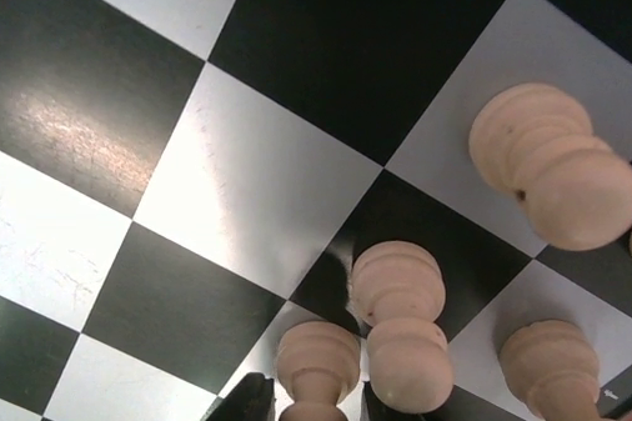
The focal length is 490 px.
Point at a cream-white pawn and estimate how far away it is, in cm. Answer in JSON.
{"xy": [536, 150], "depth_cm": 5.8}
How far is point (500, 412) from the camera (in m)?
0.104
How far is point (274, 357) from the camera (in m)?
0.100
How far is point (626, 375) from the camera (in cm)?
9.7
